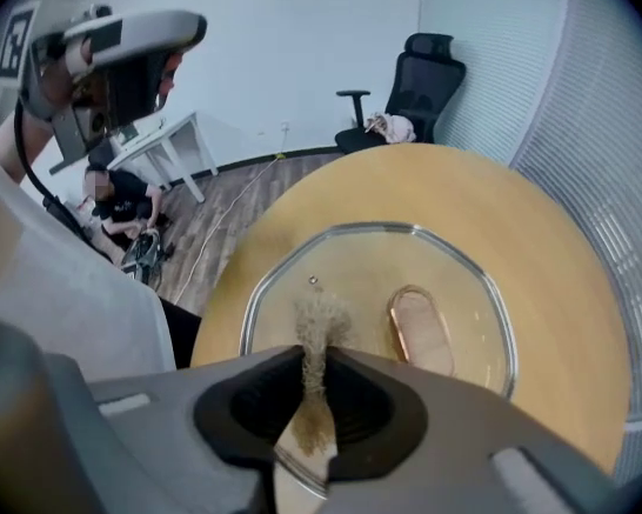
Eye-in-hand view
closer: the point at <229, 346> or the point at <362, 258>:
The point at <229, 346>.
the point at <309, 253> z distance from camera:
0.228 m.
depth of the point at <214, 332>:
0.179 m.
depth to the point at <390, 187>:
0.297 m.
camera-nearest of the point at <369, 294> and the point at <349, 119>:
The point at <369, 294>.
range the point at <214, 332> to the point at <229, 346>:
0.028 m.
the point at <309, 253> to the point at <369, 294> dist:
0.090 m.
